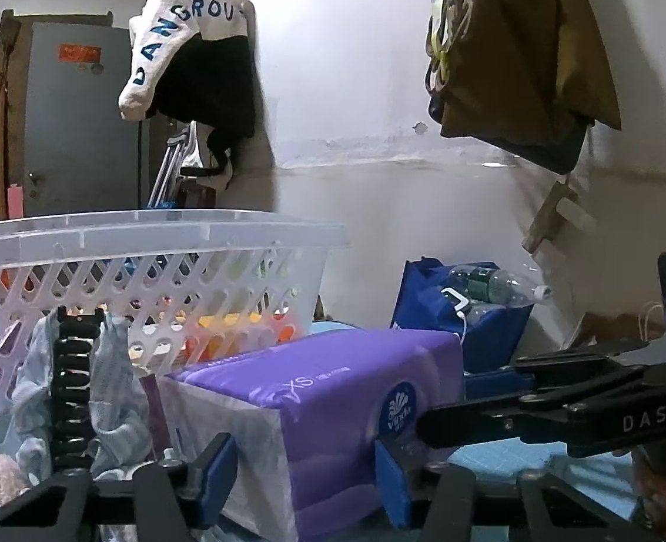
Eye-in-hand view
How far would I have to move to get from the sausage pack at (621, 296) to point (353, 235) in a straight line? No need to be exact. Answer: no sausage pack in this image
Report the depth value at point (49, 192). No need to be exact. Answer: 219 cm
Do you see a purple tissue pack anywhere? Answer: yes
